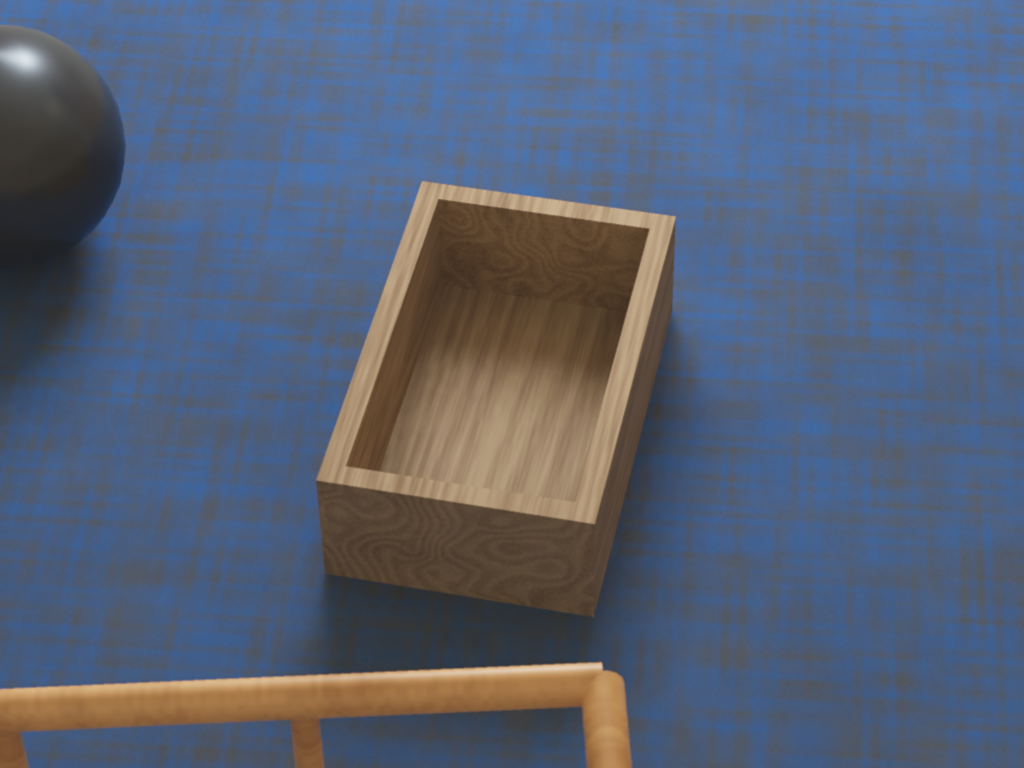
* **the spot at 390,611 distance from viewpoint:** 728 millimeters
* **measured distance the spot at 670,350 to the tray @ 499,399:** 51 millimeters
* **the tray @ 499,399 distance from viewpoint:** 773 millimeters
